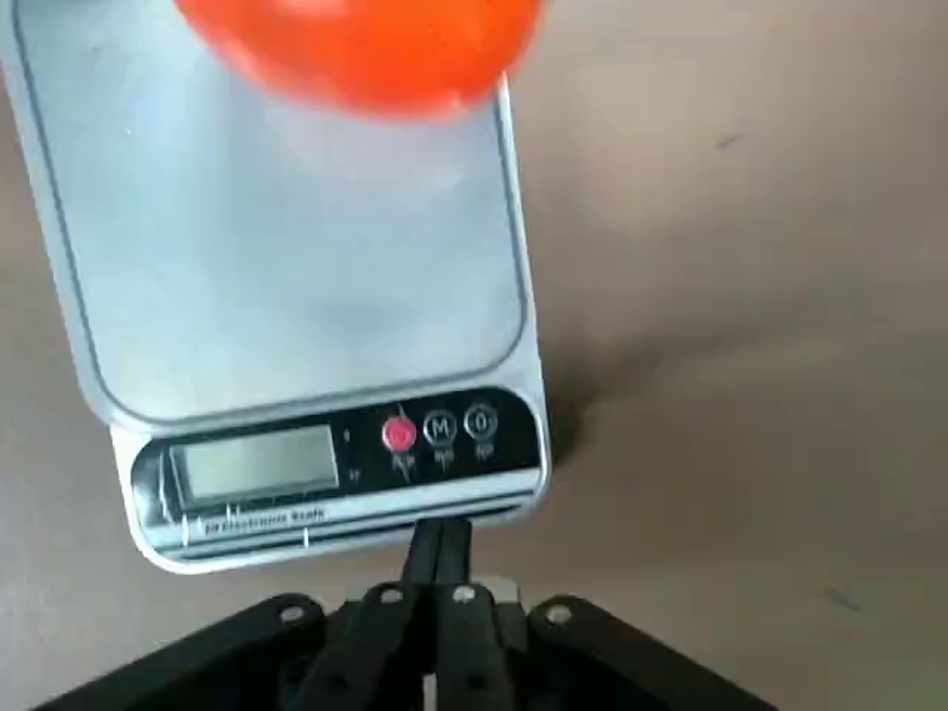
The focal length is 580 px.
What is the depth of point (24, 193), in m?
0.20
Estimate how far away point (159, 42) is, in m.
0.17
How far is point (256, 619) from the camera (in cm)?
10.1
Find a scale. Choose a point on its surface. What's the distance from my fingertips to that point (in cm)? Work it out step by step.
Where the fingertips would meet: at (446, 550), depth ≈ 15.6 cm
Scale: at (298, 239), depth ≈ 17.7 cm
Forward = object depth - fingertip depth = 17.7 - 15.6 = 2.1 cm
Right of the fingertips ≈ -4.7 cm
Down from the fingertips ≈ -8.9 cm
Distance = √(forward² + right² + down²) = √(2.1² + (-4.7)² + (-8.9)²) = 10.3 cm
